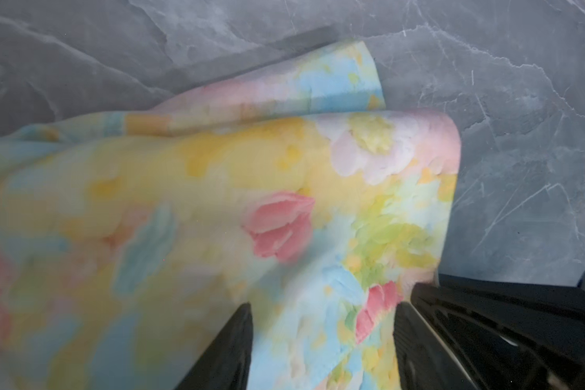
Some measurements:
Compute the lateral displacement of the pastel floral skirt from the center of the fingertips.
=> left by 2.3 centimeters
Project the fingertip-to-pastel floral skirt vector onto the approach axis: how long is it?
=> about 2.9 centimeters
In the gripper's frame of reference, is the pastel floral skirt up or down from the jaws' axis, and how much?
=> up by 3.2 centimeters
